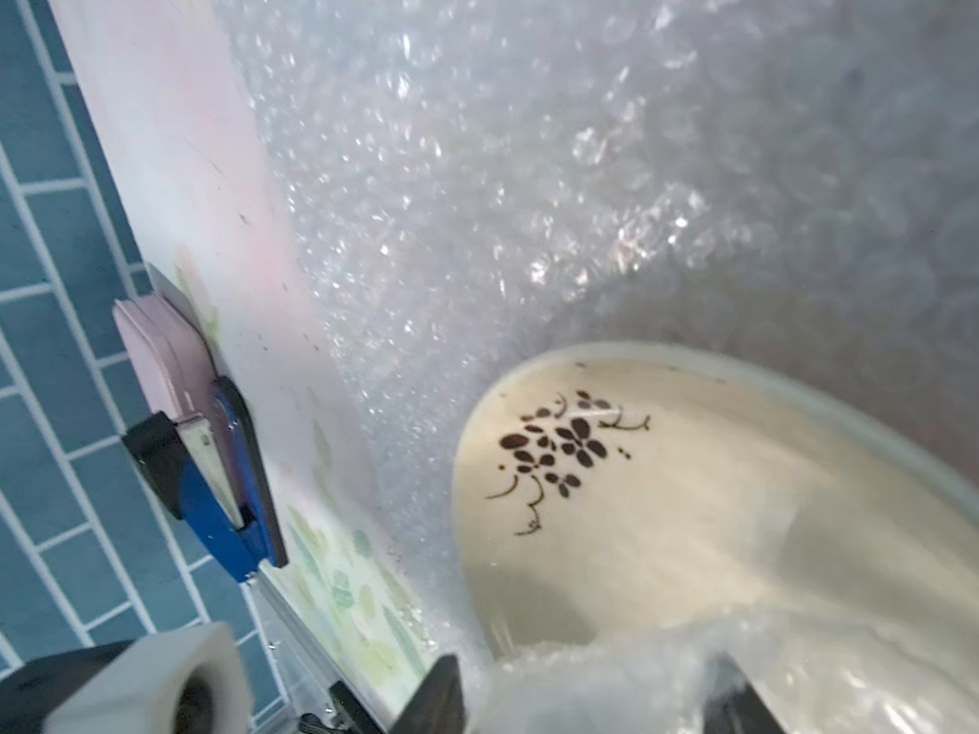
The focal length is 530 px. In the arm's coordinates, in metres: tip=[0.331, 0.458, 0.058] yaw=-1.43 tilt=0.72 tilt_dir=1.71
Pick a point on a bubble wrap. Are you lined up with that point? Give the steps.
Bubble wrap: at (543, 127)
Where the gripper would land, going straight down: (680, 537)
Offset right in the image ≈ -0.039 m
Offset up in the image ≈ 0.079 m
Image right, in the arm's axes = (cos(yaw), sin(yaw)) = (cos(-1.43), sin(-1.43)) = (0.140, -0.990)
Image up, in the arm's axes = (-sin(yaw), cos(yaw)) = (0.990, 0.140)
Move = offset right × image right + offset up × image up = -0.039 × (0.140, -0.990) + 0.079 × (0.990, 0.140) = (0.073, 0.050) m
Target = tip + move = (0.331, 0.458) + (0.073, 0.050) = (0.404, 0.508) m
Length of the move = √(0.073² + 0.050²) = 0.088 m
Lined up (within 0.02 m)? 0.088 ≥ 0.02, so no
